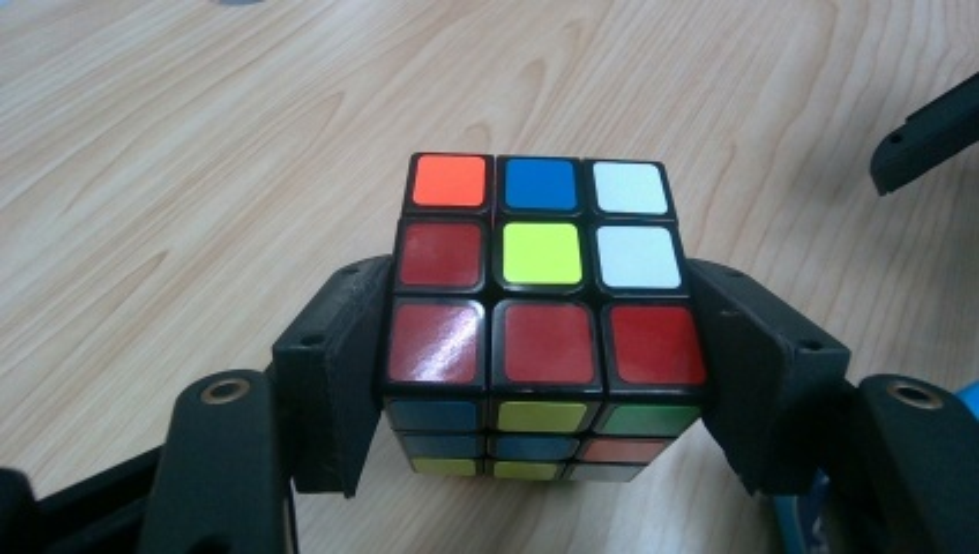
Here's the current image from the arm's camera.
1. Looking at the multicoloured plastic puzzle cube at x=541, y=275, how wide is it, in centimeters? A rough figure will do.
The multicoloured plastic puzzle cube at x=541, y=275: about 5cm.
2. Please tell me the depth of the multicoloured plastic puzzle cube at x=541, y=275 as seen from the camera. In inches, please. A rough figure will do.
About 4in from the camera.
